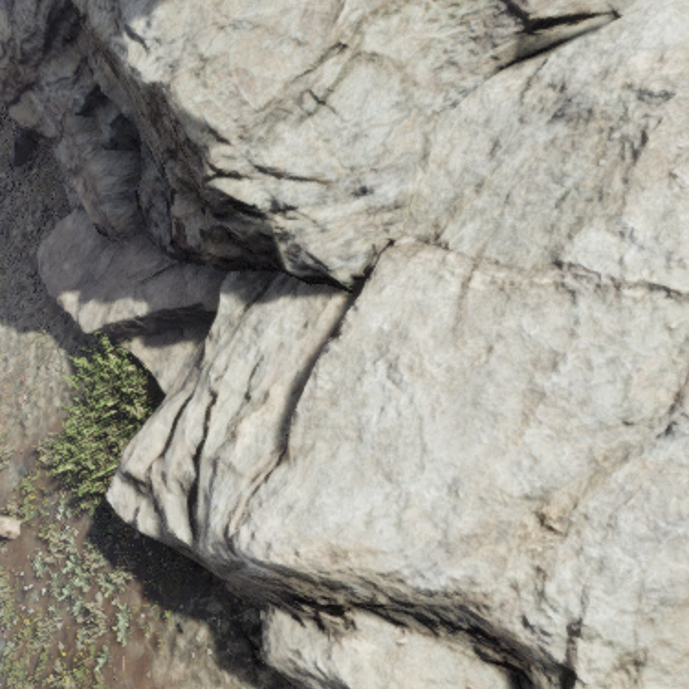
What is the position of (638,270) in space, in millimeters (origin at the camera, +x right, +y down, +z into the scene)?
(1792, -429, 4065)

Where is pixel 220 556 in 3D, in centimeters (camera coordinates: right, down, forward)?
(-101, 173, 453)

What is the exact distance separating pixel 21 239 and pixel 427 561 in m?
10.3

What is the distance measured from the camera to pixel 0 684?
23.0ft

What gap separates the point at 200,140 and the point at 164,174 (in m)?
1.89

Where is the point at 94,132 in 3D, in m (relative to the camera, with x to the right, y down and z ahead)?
(-3.48, -2.89, 7.99)

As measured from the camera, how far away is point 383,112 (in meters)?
5.06

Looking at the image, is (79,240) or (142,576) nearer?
(142,576)

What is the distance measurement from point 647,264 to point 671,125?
0.92 meters

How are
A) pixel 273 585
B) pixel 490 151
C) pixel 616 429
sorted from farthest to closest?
1. pixel 490 151
2. pixel 273 585
3. pixel 616 429

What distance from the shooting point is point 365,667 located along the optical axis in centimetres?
441

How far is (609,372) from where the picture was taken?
13.2 feet

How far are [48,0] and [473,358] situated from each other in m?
7.27

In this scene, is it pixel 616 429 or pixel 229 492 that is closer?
pixel 616 429

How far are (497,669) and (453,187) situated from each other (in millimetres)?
3694

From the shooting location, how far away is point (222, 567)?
4.64 metres

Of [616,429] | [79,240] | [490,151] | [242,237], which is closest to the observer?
[616,429]

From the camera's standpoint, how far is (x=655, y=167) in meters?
4.21

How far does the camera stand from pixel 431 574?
4002 millimetres

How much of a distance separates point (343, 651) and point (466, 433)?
6.68 feet

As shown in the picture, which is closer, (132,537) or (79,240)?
(132,537)

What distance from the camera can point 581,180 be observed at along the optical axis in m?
4.49

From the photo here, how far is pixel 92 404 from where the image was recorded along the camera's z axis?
765 centimetres
